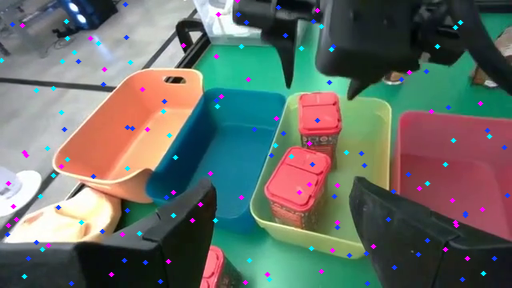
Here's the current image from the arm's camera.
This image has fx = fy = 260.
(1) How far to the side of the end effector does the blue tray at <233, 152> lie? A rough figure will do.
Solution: 0.05 m left, approximately.
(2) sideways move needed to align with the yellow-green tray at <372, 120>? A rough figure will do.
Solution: Maybe 0.15 m right.
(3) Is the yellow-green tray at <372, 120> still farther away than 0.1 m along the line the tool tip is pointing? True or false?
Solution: true
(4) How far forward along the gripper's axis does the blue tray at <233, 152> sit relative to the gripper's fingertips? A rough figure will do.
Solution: 0.28 m along the approach axis.
